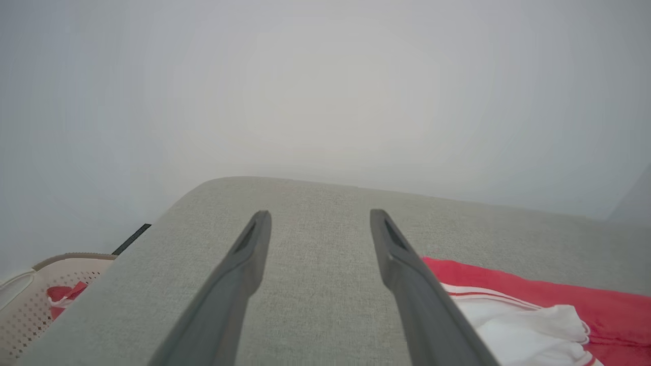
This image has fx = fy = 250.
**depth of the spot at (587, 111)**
0.51 metres

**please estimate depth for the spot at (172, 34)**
0.52 metres

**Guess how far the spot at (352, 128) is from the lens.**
0.58 metres

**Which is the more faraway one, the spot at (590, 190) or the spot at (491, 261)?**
the spot at (590, 190)

